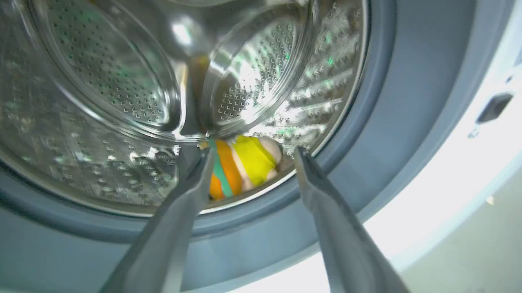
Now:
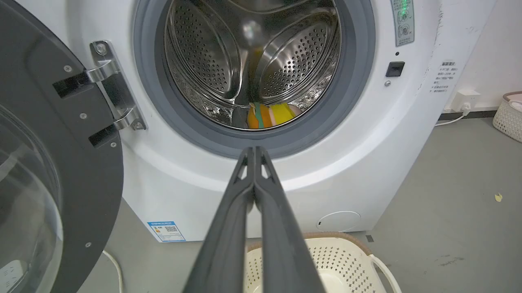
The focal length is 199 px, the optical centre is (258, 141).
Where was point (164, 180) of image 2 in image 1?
out of view
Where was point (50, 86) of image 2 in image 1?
out of view
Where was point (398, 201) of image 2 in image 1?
hidden
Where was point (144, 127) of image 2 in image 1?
out of view
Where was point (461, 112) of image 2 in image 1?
hidden
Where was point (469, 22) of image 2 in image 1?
out of view
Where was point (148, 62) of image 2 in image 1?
out of view
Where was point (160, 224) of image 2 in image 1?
out of view
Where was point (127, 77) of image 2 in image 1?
out of view
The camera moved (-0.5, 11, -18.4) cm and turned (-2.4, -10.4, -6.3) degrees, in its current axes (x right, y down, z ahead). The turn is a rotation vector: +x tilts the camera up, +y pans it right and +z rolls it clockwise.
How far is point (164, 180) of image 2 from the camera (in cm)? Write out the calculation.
In image 1: out of view, so can't triangulate
Depth ≈ 39.8 cm
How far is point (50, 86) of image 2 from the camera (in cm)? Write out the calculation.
In image 1: out of view, so can't triangulate
Depth ≈ 21.0 cm
